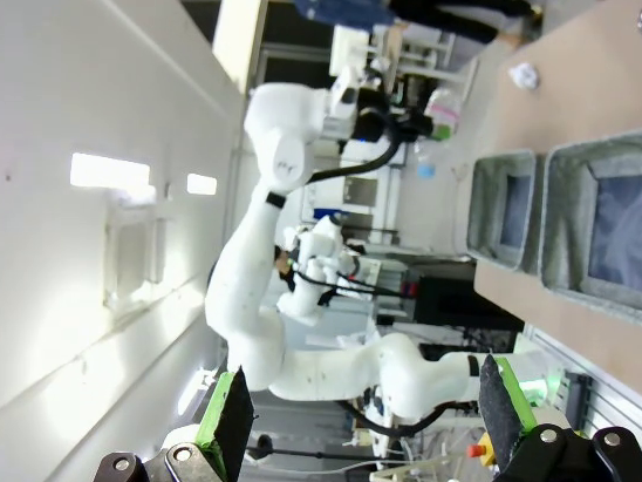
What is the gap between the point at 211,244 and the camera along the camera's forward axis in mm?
5217

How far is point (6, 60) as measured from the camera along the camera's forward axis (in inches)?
55.04

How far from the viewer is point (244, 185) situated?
6101mm

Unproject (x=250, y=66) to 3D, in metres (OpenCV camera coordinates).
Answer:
(-1.050, -2.557, 5.923)

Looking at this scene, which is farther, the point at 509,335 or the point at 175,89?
the point at 175,89

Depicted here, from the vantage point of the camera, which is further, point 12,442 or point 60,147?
point 60,147

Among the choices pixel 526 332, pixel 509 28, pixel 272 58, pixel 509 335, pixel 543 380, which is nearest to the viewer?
pixel 543 380

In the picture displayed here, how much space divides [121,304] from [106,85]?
4.937 ft

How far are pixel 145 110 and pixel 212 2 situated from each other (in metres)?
3.551

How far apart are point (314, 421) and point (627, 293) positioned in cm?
503.3

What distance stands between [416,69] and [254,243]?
375.6cm

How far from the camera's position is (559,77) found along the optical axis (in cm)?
70.6

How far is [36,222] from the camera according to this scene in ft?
5.957

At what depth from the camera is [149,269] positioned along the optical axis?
334.9cm

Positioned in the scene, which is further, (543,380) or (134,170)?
(134,170)

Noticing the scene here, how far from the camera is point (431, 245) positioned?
14.758 feet

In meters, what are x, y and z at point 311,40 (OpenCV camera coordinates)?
(-0.173, -3.023, 6.038)

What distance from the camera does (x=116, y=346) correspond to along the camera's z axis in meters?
2.692

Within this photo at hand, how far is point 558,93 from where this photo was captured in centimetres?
71.4

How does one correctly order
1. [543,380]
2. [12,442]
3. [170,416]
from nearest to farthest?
1. [543,380]
2. [12,442]
3. [170,416]

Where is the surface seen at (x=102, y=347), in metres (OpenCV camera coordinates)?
(-1.426, 0.673, 2.496)

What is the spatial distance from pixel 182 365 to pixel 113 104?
109.82 inches

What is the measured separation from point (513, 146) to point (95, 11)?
7.744 ft
